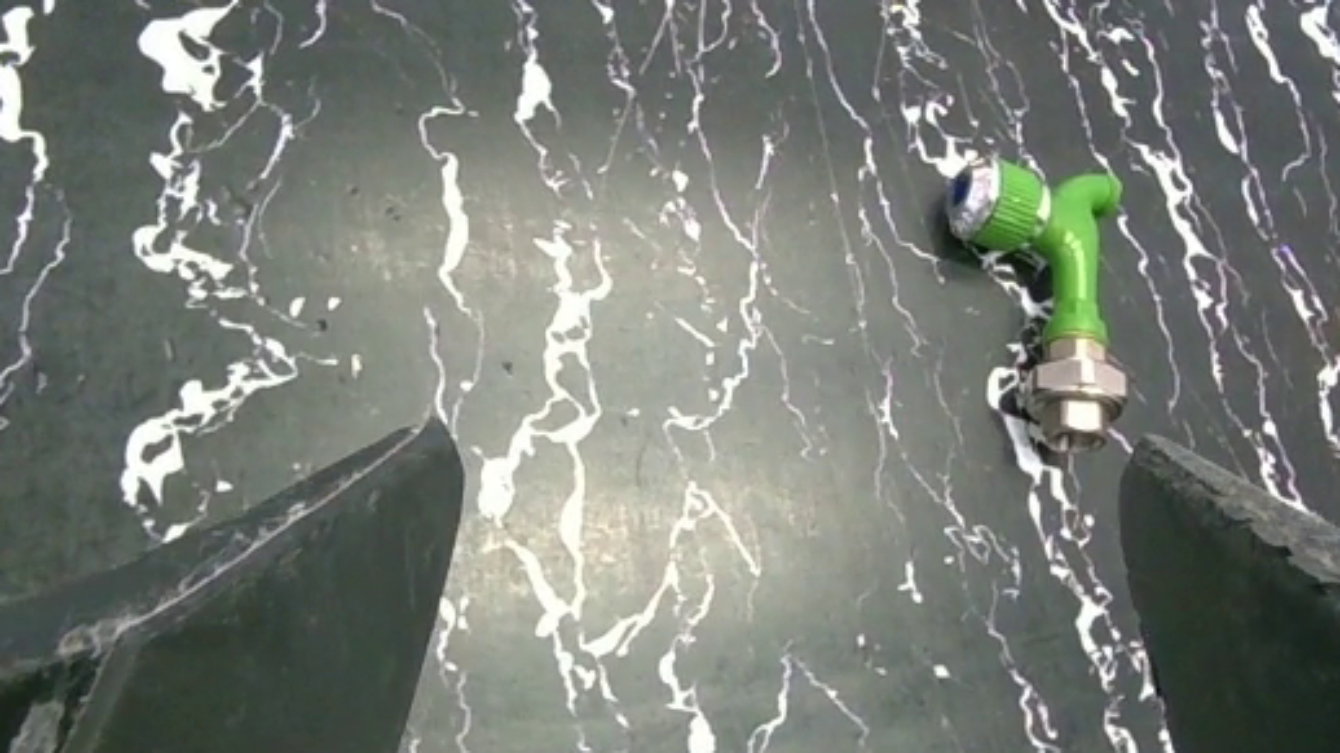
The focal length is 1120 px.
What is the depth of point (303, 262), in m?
0.386
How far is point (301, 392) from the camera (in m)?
0.370
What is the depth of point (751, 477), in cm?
42.0
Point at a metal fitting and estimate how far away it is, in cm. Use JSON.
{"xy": [1074, 384], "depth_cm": 45.0}
